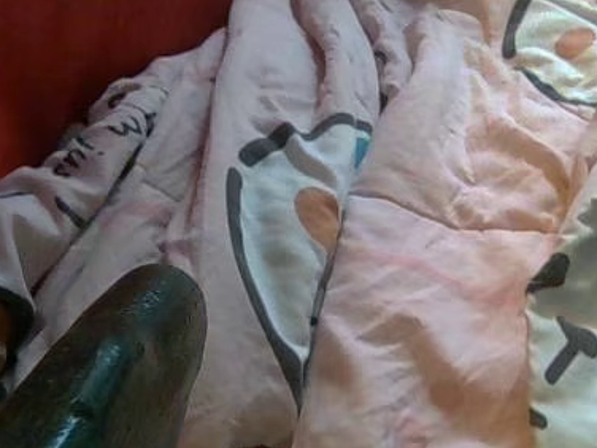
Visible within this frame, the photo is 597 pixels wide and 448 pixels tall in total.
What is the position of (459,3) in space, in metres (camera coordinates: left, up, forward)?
(-0.130, 0.177, 0.520)

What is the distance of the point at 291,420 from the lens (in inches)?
10.10

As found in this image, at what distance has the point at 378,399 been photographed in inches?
9.92

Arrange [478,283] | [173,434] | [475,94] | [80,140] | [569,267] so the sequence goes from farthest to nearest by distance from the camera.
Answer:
[475,94]
[80,140]
[478,283]
[569,267]
[173,434]

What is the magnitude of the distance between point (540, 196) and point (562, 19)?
0.678 ft

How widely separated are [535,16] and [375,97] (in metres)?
0.171

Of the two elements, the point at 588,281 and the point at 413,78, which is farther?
the point at 413,78

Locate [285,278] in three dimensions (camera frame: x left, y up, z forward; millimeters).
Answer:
(6, -25, 285)

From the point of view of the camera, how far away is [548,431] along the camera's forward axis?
206mm

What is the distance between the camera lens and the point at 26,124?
340 millimetres

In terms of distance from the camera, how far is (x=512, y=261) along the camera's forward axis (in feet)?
0.985

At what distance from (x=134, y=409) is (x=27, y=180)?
0.860 feet

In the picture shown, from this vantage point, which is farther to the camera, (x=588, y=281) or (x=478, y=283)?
(x=478, y=283)

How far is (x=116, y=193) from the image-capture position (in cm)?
31.4

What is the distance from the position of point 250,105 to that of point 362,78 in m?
0.094

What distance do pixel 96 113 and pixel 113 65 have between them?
5.2cm

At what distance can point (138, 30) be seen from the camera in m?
0.417

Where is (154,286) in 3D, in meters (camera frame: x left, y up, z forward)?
(0.020, -0.009, 0.092)

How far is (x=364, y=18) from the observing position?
493mm

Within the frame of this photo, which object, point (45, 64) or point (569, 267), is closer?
point (569, 267)

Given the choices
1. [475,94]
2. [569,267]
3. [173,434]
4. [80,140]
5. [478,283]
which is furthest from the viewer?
[475,94]

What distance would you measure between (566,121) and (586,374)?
19.6cm

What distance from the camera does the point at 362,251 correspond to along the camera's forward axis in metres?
0.307
